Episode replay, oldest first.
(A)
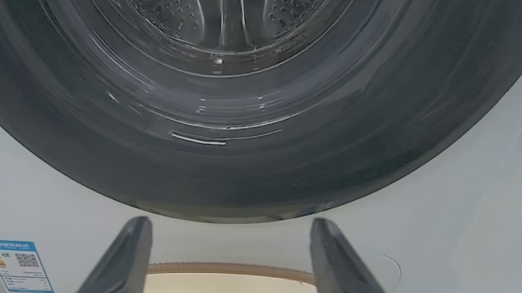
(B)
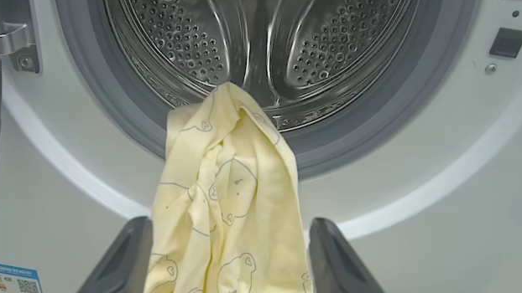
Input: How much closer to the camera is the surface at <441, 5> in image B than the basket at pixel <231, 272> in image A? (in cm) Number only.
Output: 14
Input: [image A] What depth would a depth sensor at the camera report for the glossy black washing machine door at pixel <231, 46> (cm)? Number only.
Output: 40
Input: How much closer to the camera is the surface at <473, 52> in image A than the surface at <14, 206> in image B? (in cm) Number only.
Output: 9
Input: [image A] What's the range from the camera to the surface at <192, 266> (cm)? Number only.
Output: 46
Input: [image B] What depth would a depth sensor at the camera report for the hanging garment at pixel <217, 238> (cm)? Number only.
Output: 41
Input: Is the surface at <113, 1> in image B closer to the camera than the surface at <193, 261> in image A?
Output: yes
